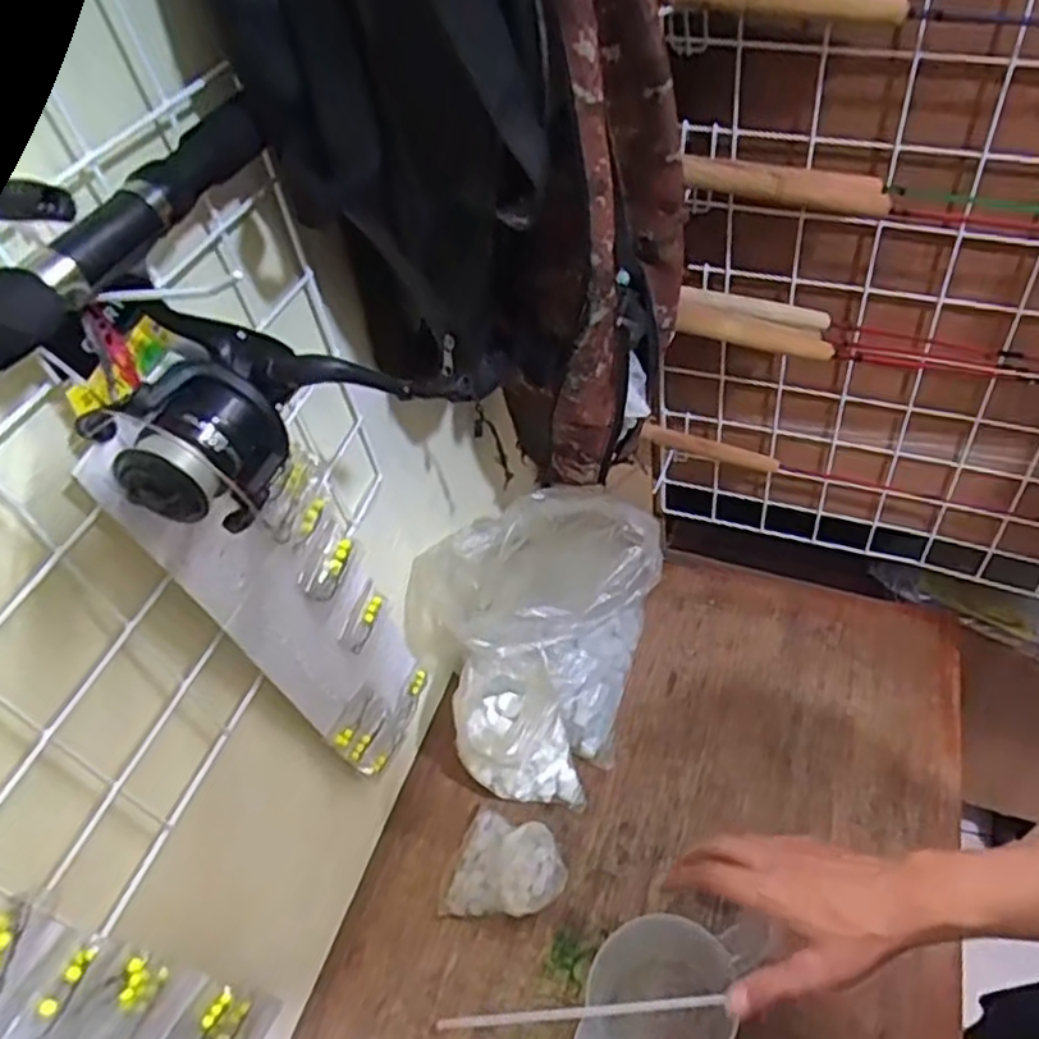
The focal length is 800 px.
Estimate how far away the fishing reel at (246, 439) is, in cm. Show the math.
Endpoints: (124, 310), (473, 399)
Physical span ≈ 16.3 cm
Apparent span = √((473 - 124)² + (399 - 310)²) = 360 px
Depth = focal length · physical span / apparent span = 800 · 16.3 / 360 = 36.2 cm
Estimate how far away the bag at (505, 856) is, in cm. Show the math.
Endpoints: (451, 877), (567, 877)
Physical span ≈ 10.0 cm
Apparent span = 567 - 451 = 116 px
Depth = focal length · physical span / apparent span = 800 · 10.0 / 116 = 69.0 cm
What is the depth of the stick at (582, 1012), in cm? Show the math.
Endpoints: (435, 1025), (729, 999)
Physical span ≈ 20.0 cm
Apparent span = √((729 - 435)² + (1025 - 999)²) = 295 px
Depth = focal length · physical span / apparent span = 800 · 20.0 / 295 = 54.2 cm
